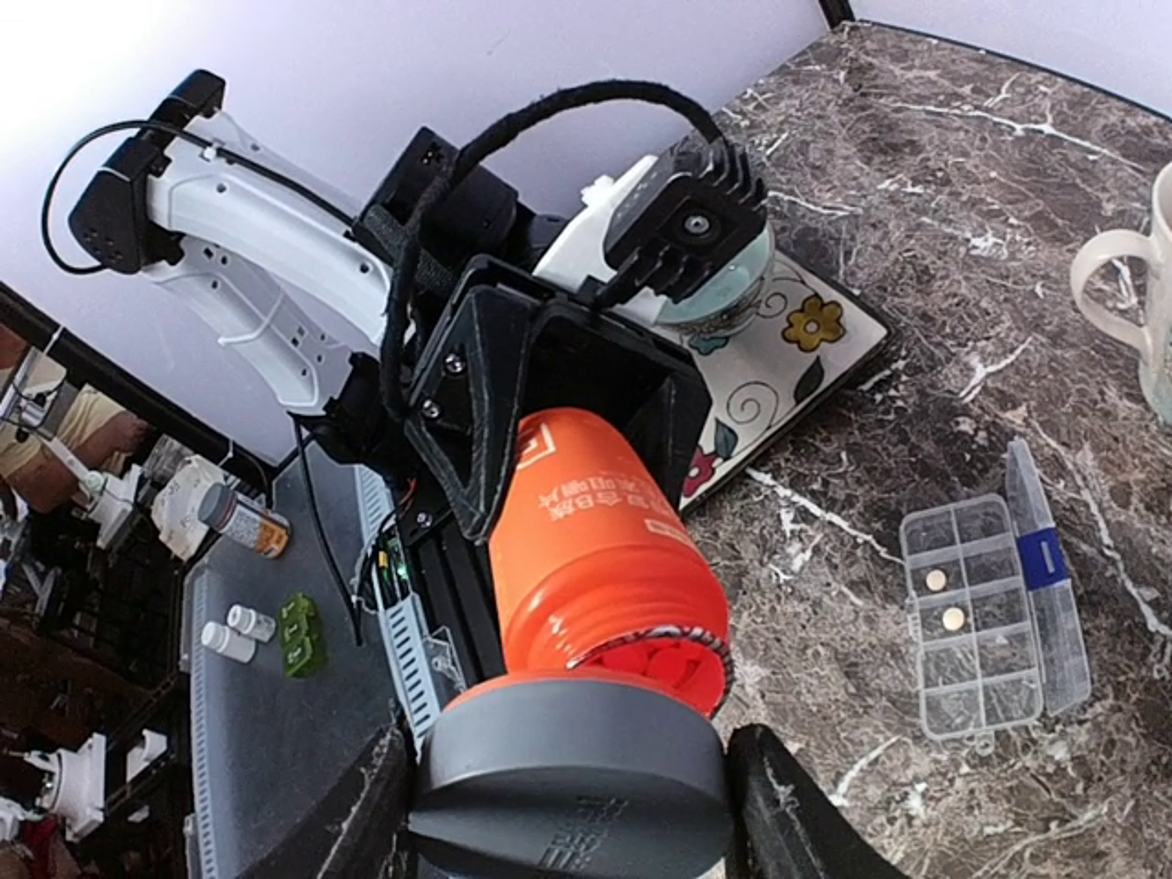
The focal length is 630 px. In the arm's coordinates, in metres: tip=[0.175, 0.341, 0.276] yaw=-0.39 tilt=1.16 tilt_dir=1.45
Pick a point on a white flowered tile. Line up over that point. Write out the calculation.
White flowered tile: at (804, 350)
Going straight down, the gripper lands at: (571, 759)
Offset right in the image ~ 0.038 m
Offset up in the image ~ 0.289 m
Image right, in the arm's axes = (cos(yaw), sin(yaw)) = (cos(-0.39), sin(-0.39)) = (0.925, -0.380)
Image up, in the arm's axes = (-sin(yaw), cos(yaw)) = (0.380, 0.925)
Move = offset right * image right + offset up * image up = 0.038 * (0.925, -0.380) + 0.289 * (0.380, 0.925) = (0.145, 0.253) m
New position = tip + move = (0.175, 0.341) + (0.145, 0.253) = (0.320, 0.594) m
Distance to move = sqrt(0.145**2 + 0.253**2) = 0.292 m
Lined up before moving (within 0.02 m)? 0.292 >= 0.02, so no
